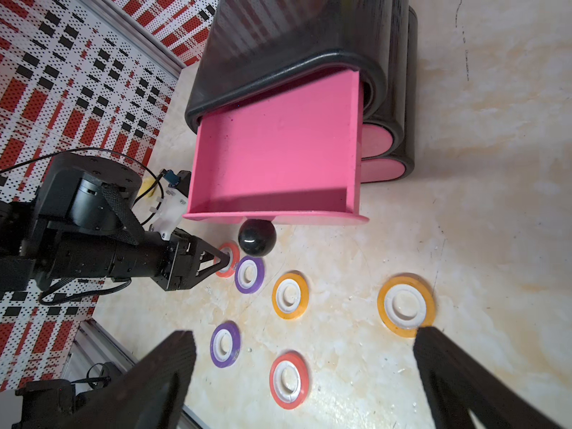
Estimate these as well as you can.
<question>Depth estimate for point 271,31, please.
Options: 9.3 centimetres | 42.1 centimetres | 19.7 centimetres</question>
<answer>19.7 centimetres</answer>
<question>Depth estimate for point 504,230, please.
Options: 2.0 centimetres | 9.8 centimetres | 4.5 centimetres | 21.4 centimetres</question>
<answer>21.4 centimetres</answer>
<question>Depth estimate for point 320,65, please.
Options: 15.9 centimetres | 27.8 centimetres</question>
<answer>15.9 centimetres</answer>
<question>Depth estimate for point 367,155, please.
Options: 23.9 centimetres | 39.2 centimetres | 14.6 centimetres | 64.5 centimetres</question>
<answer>23.9 centimetres</answer>
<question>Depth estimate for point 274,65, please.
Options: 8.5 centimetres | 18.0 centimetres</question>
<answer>18.0 centimetres</answer>
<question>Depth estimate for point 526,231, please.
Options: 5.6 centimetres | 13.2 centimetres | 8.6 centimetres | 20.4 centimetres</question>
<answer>20.4 centimetres</answer>
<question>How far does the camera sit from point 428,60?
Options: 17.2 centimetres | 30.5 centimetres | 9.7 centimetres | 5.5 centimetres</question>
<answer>30.5 centimetres</answer>
